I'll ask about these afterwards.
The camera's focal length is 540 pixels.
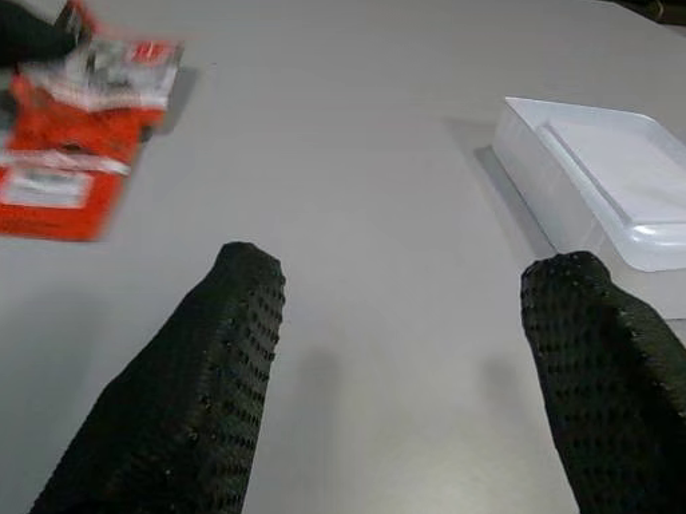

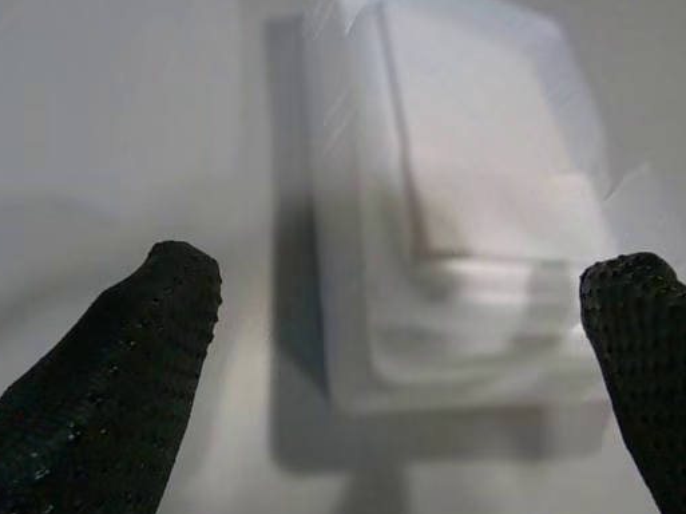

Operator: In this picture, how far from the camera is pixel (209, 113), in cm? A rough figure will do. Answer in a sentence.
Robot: The depth of pixel (209, 113) is 14 centimeters.
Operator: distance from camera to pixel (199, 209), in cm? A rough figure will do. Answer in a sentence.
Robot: The camera's distance to pixel (199, 209) comes out to 13 centimeters.
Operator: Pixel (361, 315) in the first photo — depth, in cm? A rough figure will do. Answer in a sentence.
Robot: Judging by eye, pixel (361, 315) in the first photo is 19 centimeters from the camera.
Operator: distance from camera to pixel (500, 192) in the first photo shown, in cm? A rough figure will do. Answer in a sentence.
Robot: Seen from the camera, pixel (500, 192) in the first photo shown lies at a depth of 27 centimeters.
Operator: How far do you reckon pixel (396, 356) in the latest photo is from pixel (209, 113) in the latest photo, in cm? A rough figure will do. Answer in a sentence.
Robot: Pixel (209, 113) in the latest photo lies at a distance from pixel (396, 356) in the latest photo of about 8 centimeters.
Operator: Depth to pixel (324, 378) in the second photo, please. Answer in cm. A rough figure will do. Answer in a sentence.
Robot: The depth of pixel (324, 378) in the second photo is 12 centimeters.
